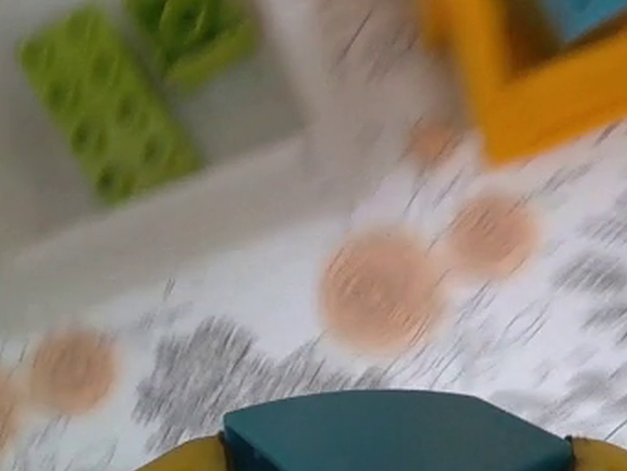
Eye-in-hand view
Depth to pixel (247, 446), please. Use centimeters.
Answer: 8.5 cm
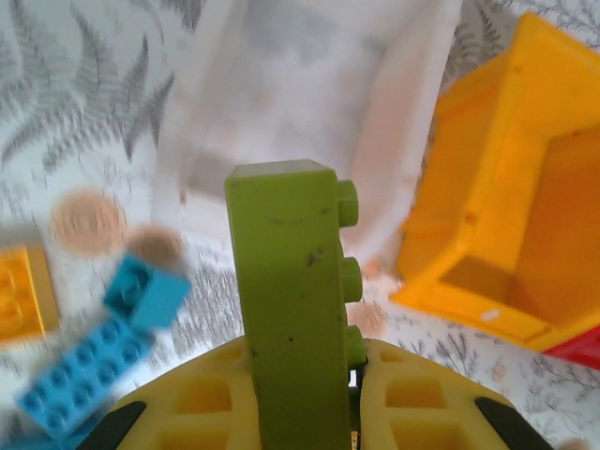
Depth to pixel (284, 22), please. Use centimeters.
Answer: 24.5 cm
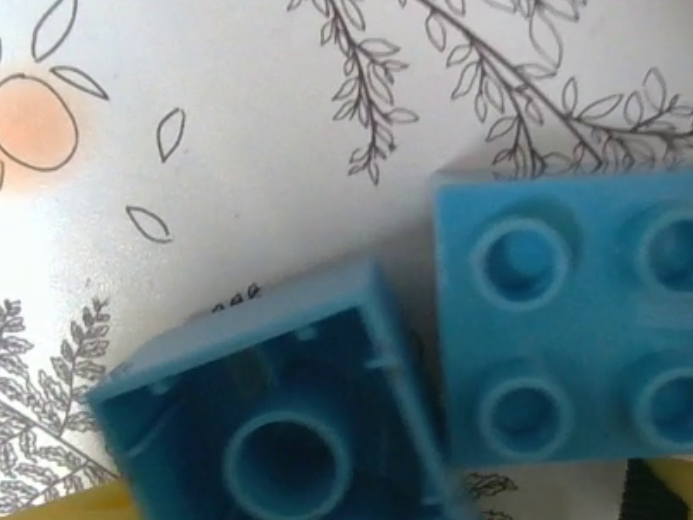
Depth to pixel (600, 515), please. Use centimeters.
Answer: 9.4 cm
